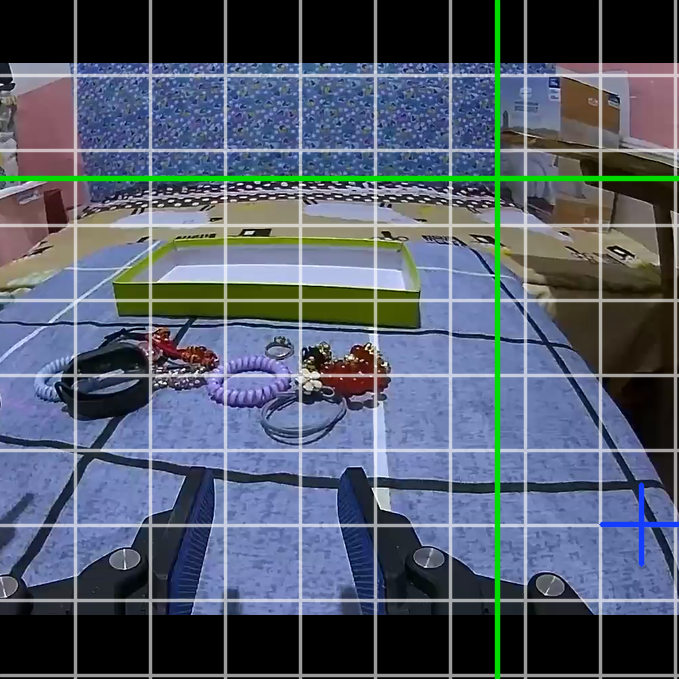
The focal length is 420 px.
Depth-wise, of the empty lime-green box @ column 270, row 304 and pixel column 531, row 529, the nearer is pixel column 531, row 529.
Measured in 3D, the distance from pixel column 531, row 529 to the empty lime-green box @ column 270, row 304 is 0.261 metres.
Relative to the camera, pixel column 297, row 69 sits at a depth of 1.300 metres.
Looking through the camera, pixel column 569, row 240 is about 1.051 metres away.
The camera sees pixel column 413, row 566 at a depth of 0.073 metres.
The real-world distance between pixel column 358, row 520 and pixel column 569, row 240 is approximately 1.214 metres.
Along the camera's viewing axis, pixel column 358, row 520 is 0.094 metres out.
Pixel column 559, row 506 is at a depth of 0.179 metres.
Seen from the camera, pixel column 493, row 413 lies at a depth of 0.247 metres.
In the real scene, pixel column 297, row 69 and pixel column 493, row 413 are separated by 1.500 metres, point to point.
